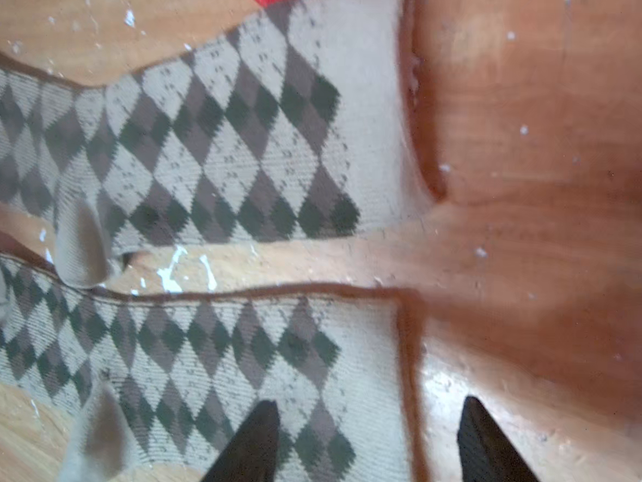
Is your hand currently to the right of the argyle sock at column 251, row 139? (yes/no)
yes
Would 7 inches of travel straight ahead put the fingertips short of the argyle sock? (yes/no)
no
